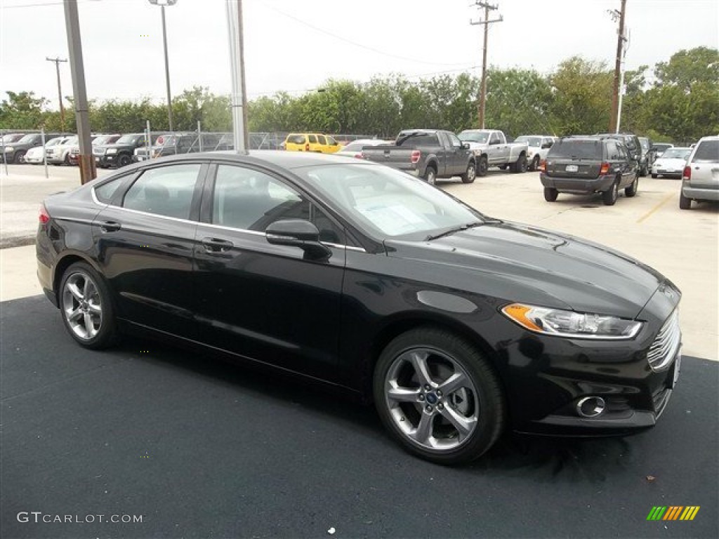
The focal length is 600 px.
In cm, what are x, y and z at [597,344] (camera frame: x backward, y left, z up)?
(-269, -107, -34)

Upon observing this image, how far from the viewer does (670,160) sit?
87.1ft

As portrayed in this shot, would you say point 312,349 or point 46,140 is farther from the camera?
point 46,140

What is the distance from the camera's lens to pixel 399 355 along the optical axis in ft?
10.0

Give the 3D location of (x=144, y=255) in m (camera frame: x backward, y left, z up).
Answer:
(-4.05, 1.46, 0.09)

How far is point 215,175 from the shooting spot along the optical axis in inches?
154

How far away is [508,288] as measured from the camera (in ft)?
9.32

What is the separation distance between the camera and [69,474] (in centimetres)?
295

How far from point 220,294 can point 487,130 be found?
24.6 m

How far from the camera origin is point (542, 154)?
99.7ft

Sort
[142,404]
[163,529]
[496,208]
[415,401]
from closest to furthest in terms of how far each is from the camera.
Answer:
1. [163,529]
2. [415,401]
3. [142,404]
4. [496,208]

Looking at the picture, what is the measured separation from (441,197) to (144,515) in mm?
2815

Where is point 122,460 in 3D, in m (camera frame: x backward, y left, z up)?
(-3.07, 1.22, -0.98)

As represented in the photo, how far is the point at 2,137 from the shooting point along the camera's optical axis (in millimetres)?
29594

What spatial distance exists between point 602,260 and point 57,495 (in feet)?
10.1

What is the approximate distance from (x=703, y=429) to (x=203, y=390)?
3.06 m

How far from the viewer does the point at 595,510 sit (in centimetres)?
270

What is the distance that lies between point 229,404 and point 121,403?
2.21 feet

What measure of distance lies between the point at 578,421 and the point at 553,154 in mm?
14317

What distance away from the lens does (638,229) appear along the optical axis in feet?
37.8

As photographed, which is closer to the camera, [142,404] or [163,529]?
[163,529]

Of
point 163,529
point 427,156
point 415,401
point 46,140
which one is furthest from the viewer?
point 46,140
